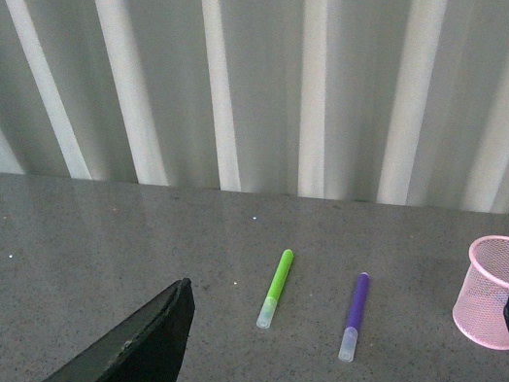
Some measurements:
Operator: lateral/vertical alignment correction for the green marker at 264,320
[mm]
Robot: Move 61mm to the left and 255mm down.
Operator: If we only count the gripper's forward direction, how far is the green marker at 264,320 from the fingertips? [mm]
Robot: 245mm from the fingertips.
